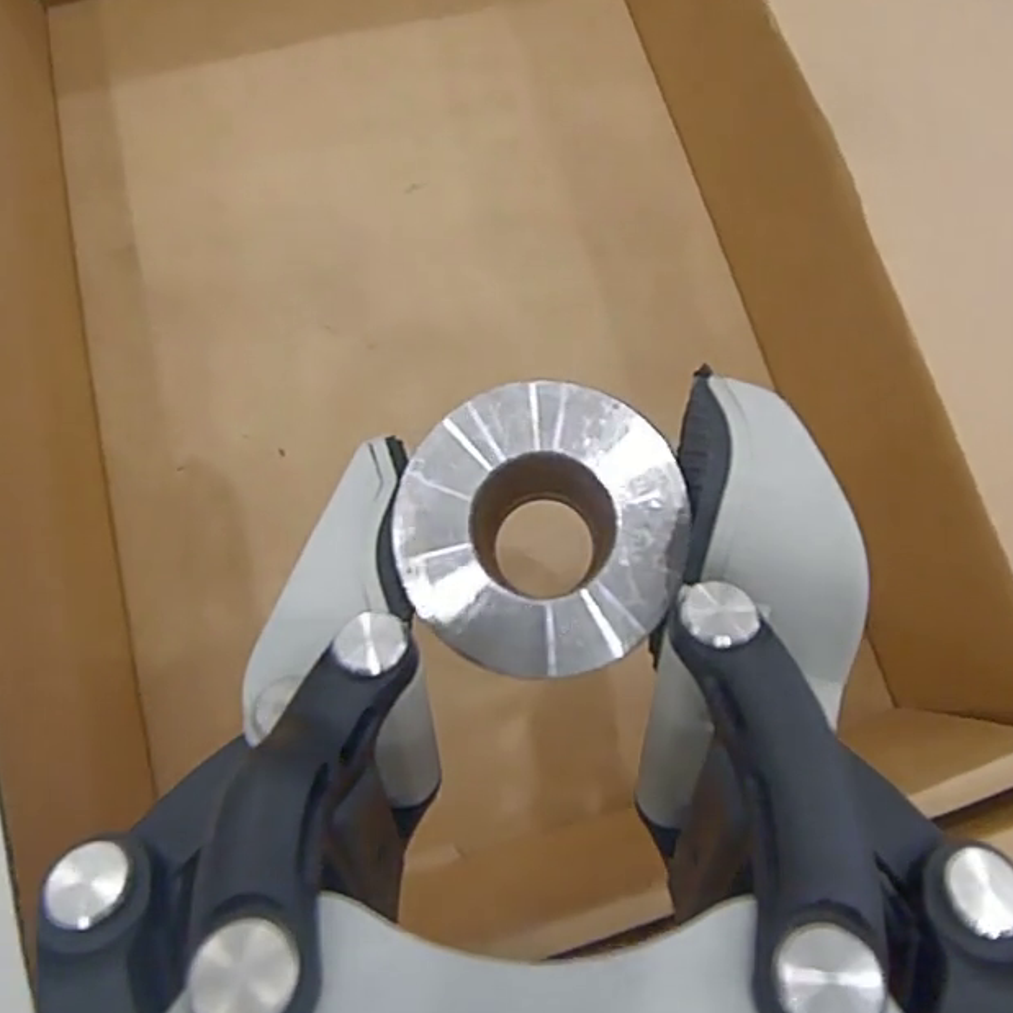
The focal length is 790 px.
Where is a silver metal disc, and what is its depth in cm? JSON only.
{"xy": [501, 436], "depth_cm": 11.2}
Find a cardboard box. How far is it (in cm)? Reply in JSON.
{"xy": [355, 87], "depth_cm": 26.5}
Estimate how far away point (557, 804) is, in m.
0.210
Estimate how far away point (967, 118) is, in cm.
23.4
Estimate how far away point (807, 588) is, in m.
0.099
